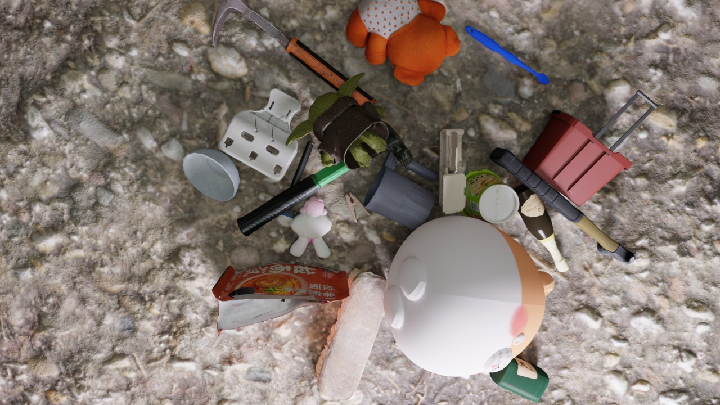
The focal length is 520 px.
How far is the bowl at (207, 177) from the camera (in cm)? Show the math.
Edge pixels: (185, 173), (239, 174)
True span ≈ 9.5 cm
Span in the image = √((239 - 185)² + (174 - 173)²) = 54 px
Depth = focal length × true span / span in the image = 520 × 9.5 / 54 = 91.5 cm
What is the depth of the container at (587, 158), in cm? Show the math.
Edge pixels: (642, 91), (563, 195)
True span ≈ 22.9 cm
Span in the image = √((642 - 563)² + (195 - 91)²) = 131 px
Depth = focal length × true span / span in the image = 520 × 22.9 / 131 = 90.9 cm
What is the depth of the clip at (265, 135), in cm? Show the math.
Edge pixels: (286, 93), (246, 165)
True span ≈ 14.6 cm
Span in the image = √((286 - 246)² + (165 - 93)²) = 82 px
Depth = focal length × true span / span in the image = 520 × 14.6 / 82 = 92.6 cm
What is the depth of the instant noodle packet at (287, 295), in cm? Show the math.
Edge pixels: (217, 300), (347, 275)
True span ≈ 23.1 cm
Span in the image = √((347 - 217)² + (300 - 275)²) = 132 px
Depth = focal length × true span / span in the image = 520 × 23.1 / 132 = 91.0 cm
